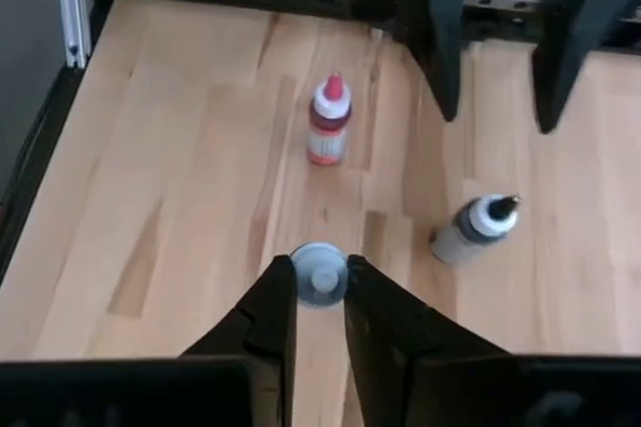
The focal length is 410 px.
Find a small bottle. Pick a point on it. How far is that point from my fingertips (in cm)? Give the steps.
Where the fingertips would meet: pixel (323, 271), depth ≈ 10.9 cm
Small bottle: pixel (483, 222), depth ≈ 27.9 cm
Forward = object depth − fingertip depth = 27.9 − 10.9 = 17.0 cm
Right of the fingertips ≈ 12.7 cm
Down from the fingertips ≈ -0.4 cm
Straight-line distance = √(forward² + right² + down²) = √(17.0² + 12.7² + (-0.4)²) = 21.2 cm
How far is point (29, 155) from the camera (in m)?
0.404
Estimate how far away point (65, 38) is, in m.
0.427
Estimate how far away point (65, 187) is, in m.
0.392
